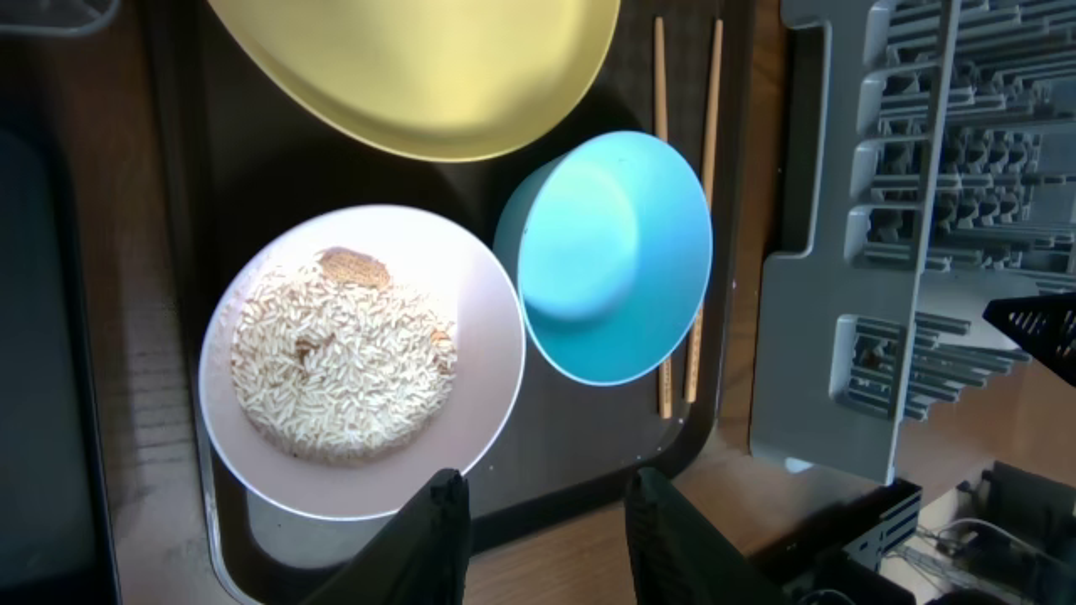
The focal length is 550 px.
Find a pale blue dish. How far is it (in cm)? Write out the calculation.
Position in the image: (602, 242)
Edge pixels: (570, 154), (658, 361)
Apparent span = sqrt((658 - 570)^2 + (361 - 154)^2) = 225 px
True span ≈ 11.6 cm
Depth = focal length * true span / apparent span = 550 * 11.6 / 225 = 28.4 cm
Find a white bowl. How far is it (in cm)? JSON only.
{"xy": [434, 257], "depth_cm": 23.8}
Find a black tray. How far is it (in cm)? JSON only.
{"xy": [263, 168], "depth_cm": 21.0}
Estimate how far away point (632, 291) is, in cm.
31.1
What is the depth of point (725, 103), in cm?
33.9
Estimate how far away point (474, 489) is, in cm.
29.0
